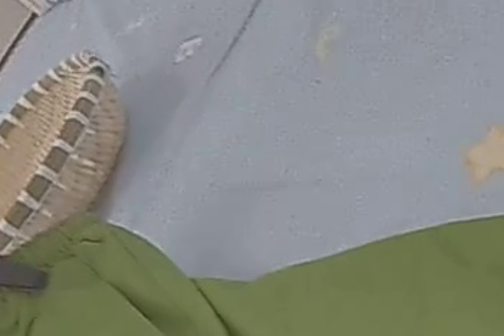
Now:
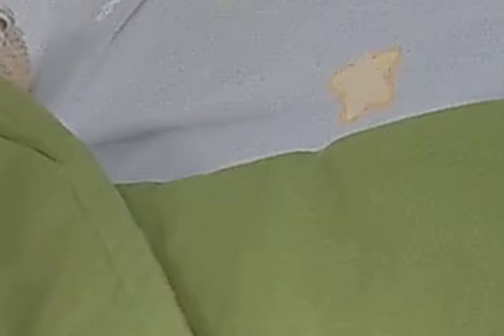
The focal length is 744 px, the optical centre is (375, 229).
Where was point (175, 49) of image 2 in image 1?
[283, 101]
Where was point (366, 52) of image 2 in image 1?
[483, 121]
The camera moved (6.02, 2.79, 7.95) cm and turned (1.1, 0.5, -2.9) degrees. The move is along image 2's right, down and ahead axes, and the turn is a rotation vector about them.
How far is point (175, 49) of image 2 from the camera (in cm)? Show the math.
Same point in image 1: (283, 101)
Lens distortion: too large to triangulate
Estimated depth: about 46.1 cm
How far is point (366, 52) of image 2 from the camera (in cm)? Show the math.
Same point in image 1: (483, 121)
Lens distortion: small
Corrected for the turn = (483, 121) rotated by (-1.1, -0.5, 2.9) degrees = (481, 141)
Shift in x = 481 - 366 = 115 px
Pixels from centre = 481 - 375 = 106 px
Depth = (focal length * move right - pixels from centre * move ahead) / shift = (744 * 6.02 - 106 * 7.95) / 115 = (4478.88 - 842.7) / 115 = 3636.18 / 115 = 31.6 cm
